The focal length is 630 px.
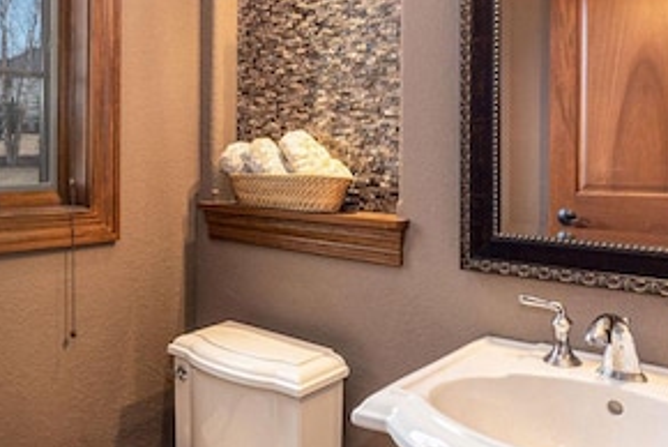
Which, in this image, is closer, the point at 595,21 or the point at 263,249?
the point at 595,21

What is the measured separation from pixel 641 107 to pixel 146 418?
1.48m

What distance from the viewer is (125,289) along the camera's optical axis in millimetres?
1717

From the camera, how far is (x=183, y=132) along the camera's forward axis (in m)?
1.83

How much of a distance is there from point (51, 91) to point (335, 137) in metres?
0.76

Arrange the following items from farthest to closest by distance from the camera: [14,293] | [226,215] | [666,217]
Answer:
[226,215]
[14,293]
[666,217]

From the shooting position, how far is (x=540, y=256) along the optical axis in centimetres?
127

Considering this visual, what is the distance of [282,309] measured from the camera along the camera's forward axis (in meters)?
1.70

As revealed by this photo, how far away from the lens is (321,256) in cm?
161

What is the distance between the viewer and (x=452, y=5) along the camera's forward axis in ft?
4.43

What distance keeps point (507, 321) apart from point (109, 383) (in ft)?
3.47

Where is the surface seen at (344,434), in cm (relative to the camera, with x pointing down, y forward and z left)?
(51, 159, -2)

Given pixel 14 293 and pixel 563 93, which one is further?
pixel 14 293

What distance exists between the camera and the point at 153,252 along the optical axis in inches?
70.3

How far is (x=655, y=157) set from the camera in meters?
1.16

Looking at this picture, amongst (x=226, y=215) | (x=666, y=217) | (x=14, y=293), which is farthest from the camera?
(x=226, y=215)

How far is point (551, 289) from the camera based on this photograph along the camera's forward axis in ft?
4.16

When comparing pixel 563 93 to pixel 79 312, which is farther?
pixel 79 312

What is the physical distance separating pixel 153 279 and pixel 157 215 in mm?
186

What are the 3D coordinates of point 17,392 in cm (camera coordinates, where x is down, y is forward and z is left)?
(41, 150, 77)

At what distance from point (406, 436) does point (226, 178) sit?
3.68 feet

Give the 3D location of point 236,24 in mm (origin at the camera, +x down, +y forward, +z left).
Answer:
(-607, 1862, 302)

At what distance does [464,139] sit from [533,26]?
259 mm
